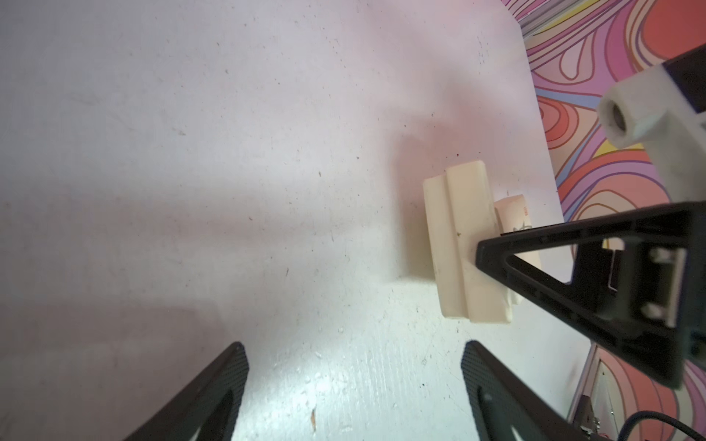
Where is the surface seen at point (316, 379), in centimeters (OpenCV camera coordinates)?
(-2.0, 8.1, 13.1)

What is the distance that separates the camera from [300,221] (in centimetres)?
13.8

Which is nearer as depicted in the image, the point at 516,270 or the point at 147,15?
the point at 147,15

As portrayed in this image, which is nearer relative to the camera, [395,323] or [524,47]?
[395,323]

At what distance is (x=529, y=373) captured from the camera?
0.306 meters

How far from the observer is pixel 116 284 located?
0.089m

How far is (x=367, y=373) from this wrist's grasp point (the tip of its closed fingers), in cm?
7.1

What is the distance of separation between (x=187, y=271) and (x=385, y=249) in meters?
0.119

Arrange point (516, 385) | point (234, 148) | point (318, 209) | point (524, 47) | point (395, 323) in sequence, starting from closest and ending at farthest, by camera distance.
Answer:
point (516, 385), point (234, 148), point (318, 209), point (395, 323), point (524, 47)

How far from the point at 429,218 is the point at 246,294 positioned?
0.119 metres

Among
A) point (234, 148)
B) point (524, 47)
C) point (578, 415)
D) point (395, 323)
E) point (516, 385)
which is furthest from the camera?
point (524, 47)

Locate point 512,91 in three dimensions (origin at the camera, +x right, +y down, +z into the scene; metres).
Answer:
(0.292, -0.217, 0.455)

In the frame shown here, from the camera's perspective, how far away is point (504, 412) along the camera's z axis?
0.233 feet

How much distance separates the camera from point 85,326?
3.26 inches

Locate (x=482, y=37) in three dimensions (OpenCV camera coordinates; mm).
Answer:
(208, -272, 399)

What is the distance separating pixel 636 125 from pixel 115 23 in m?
0.262

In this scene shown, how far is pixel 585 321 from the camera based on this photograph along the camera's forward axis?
115 millimetres

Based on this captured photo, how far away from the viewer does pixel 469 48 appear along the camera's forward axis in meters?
0.355

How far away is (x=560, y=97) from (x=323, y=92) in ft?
2.307

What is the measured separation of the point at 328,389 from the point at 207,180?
11.8cm

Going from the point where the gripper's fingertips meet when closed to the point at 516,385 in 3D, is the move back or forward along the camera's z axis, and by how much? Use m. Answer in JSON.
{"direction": "back", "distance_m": 0.024}

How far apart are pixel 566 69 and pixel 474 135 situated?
501mm

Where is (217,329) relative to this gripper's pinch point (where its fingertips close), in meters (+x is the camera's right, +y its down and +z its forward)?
(-0.059, -0.005, 0.011)

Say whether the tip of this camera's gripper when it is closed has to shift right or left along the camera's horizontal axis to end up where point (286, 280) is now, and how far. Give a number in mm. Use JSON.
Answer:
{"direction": "left", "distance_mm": 35}

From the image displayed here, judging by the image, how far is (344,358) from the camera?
14.4 centimetres

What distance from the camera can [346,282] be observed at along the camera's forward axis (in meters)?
0.152

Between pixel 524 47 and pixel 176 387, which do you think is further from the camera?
pixel 524 47
